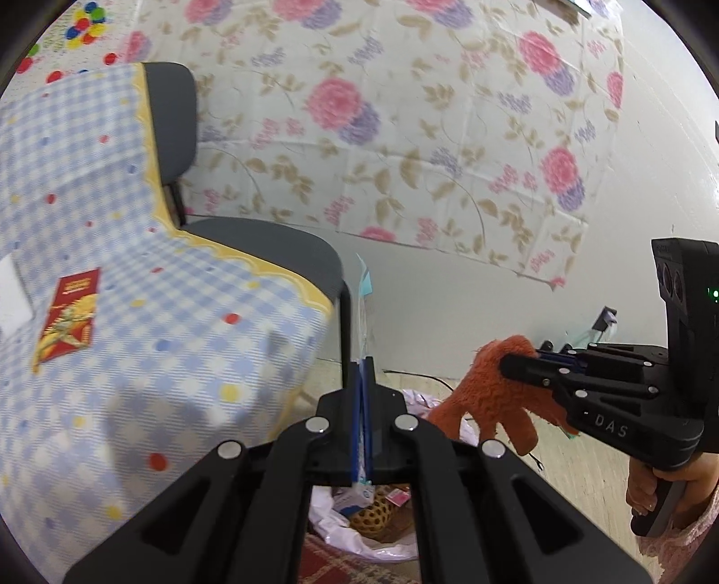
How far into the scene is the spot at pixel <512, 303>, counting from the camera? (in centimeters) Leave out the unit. 64.1
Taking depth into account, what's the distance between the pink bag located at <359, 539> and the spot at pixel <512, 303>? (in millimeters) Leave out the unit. 631
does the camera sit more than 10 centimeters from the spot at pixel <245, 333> Yes.
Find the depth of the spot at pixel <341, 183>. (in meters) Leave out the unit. 0.521
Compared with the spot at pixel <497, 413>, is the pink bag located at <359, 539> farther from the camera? Yes.
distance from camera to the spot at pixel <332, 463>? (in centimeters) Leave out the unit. 6.6
